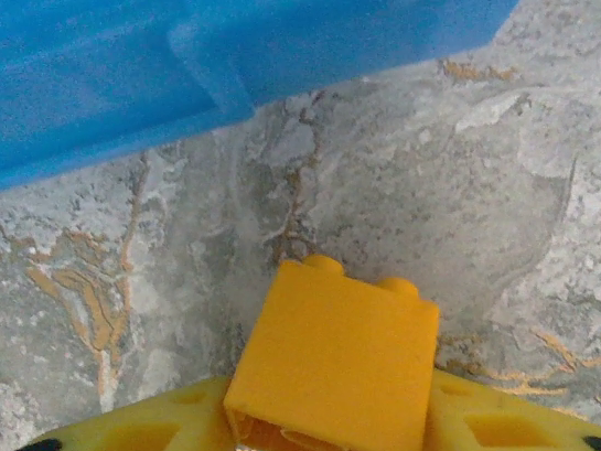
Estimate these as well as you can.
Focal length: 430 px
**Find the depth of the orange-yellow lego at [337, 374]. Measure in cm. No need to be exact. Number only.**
7

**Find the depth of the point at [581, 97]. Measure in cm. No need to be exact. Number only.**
9

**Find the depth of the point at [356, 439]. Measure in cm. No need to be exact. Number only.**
7

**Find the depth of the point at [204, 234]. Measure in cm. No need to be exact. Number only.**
10

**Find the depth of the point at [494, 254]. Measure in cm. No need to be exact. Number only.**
9

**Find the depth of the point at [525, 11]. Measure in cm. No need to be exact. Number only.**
9

